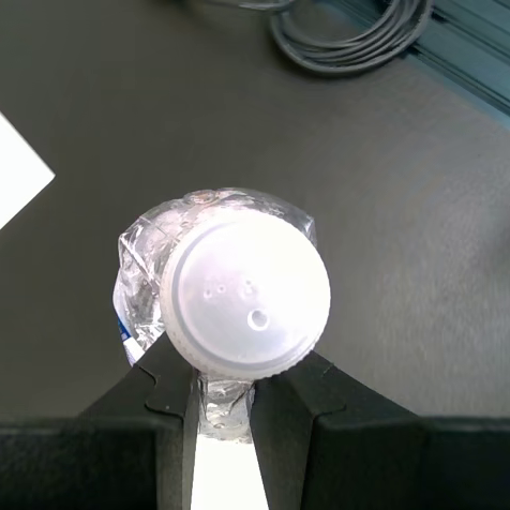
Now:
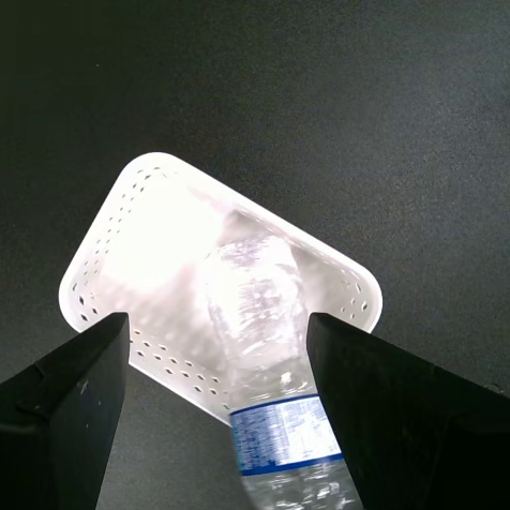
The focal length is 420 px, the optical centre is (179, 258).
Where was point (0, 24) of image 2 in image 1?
[40, 276]
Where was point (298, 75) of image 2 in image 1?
hidden
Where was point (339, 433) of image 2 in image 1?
on the gripper
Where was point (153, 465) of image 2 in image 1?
out of view
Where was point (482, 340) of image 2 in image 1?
out of view
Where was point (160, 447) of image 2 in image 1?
out of view
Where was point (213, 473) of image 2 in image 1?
out of view
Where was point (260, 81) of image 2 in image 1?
hidden
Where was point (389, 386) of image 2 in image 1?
on the gripper
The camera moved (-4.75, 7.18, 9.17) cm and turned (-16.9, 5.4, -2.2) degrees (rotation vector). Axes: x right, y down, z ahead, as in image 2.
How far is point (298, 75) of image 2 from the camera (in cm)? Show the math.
Same point in image 1: hidden, so can't triangulate
Estimated depth: about 31.4 cm
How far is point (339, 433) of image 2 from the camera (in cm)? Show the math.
Same point in image 1: it moves with the camera, so can't triangulate
Estimated depth: about 8.9 cm
